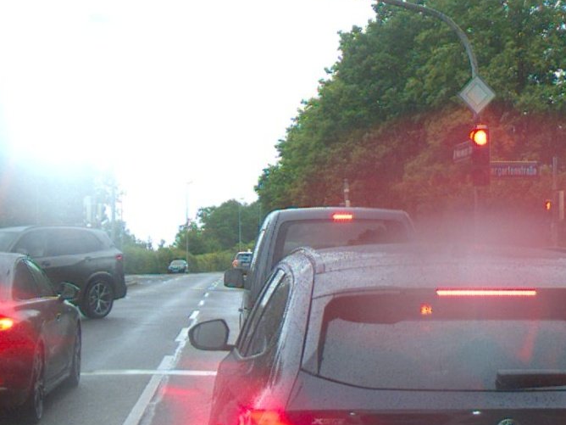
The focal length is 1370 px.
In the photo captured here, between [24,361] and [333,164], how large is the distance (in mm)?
54807

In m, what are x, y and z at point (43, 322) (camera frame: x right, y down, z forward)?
(-2.00, 0.88, 11.42)

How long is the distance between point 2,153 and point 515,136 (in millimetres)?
33197

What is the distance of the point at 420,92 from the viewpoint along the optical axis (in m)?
62.3

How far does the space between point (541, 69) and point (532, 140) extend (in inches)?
223

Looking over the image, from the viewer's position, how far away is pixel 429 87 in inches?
2375

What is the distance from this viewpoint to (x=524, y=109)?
2247 inches

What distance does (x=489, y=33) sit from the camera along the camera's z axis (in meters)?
59.5

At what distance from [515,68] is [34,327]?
1924 inches

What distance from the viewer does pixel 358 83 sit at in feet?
224

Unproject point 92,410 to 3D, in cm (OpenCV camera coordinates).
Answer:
(-176, 174, 1264)

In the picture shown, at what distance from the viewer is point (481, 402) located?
4.18 metres

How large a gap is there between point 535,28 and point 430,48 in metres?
13.8

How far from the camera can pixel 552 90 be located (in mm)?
58227

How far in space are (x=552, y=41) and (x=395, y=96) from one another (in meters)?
8.53

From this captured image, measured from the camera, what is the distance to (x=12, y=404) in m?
11.0

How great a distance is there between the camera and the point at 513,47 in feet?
206

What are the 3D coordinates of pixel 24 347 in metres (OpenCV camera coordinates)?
(-2.15, 1.07, 11.37)
